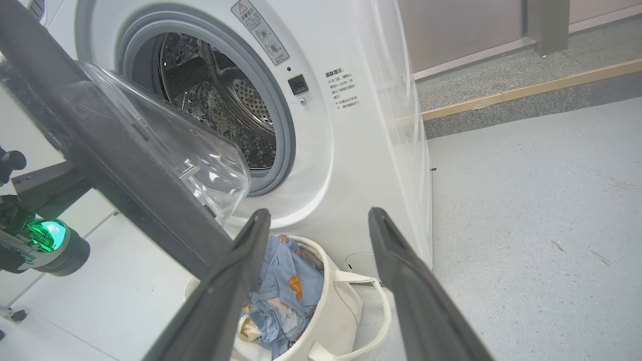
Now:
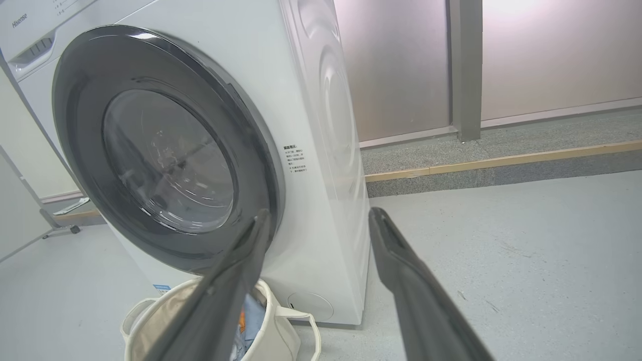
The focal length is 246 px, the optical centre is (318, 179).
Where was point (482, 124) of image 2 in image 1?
[571, 28]
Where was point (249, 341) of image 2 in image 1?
[308, 307]
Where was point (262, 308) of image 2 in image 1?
[318, 271]
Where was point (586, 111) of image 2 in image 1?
out of view
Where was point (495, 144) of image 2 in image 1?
[591, 53]
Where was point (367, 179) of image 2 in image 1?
[423, 117]
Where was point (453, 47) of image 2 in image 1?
out of view
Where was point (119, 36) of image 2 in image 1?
out of view
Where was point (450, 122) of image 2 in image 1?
[524, 33]
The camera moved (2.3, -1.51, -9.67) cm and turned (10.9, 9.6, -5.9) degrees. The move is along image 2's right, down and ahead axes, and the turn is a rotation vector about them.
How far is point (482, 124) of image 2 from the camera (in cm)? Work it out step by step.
Same point in image 1: (571, 28)
Lens distortion: too large to triangulate
Estimated depth: about 117.2 cm
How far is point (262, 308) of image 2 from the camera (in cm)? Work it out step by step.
Same point in image 1: (318, 271)
Lens distortion: small
Corrected for the turn = (318, 271) rotated by (-10.9, -9.6, 5.9) degrees = (261, 329)
Parallax in y = 329 - 308 = 21 px
Pixels from centre = 329 - 179 = 150 px
Depth = (focal length * move down - pixels from centre * move ahead) / parallax = (246 * (-1.51) - 150 * (-9.67)) / 21 = (-371.46 - (-1450.5)) / 21 = 1079.04 / 21 = 51.4 cm
